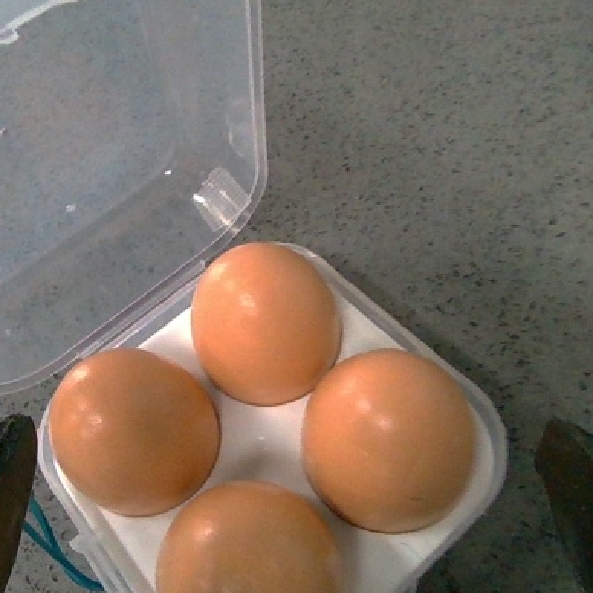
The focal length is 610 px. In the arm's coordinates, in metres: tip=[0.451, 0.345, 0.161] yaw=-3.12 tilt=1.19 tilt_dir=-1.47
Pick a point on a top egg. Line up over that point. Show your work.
Top egg: at (263, 307)
Spot straight below the gripper: (294, 514)
Offset right in the image ≈ -0.004 m
Offset up in the image ≈ 0.052 m
Image right, in the arm's axes = (cos(yaw), sin(yaw)) = (cos(-3.12), sin(-3.12)) = (-1.000, -0.022)
Image up, in the arm's axes = (-sin(yaw), cos(yaw)) = (0.022, -1.000)
Move = offset right × image right + offset up × image up = -0.004 × (-1.000, -0.022) + 0.052 × (0.022, -1.000) = (0.005, -0.052) m
Goal = tip + move = (0.451, 0.345) + (0.005, -0.052) = (0.456, 0.293) m
Distance to move = √(0.005² + (-0.052)²) = 0.052 m
Lined up before moving (within 0.02 m)? 0.052 ≥ 0.02, so no
